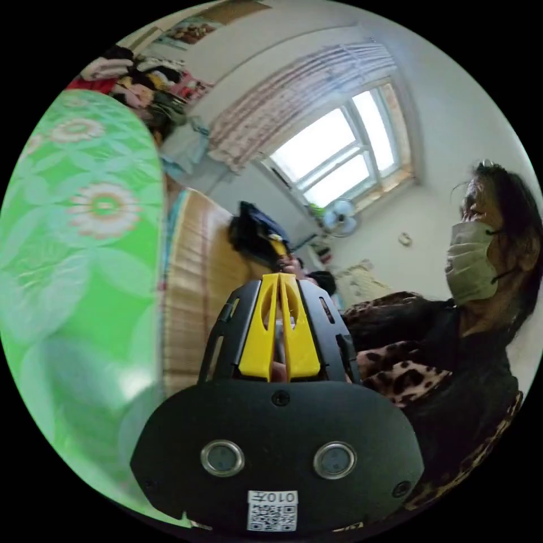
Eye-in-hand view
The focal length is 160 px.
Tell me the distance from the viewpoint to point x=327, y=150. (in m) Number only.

2.2

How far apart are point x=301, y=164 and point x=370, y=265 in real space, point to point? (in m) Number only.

2.4

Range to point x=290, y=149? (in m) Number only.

2.1

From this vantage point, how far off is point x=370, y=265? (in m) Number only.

2.9

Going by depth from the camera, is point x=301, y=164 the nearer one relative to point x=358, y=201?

Yes.

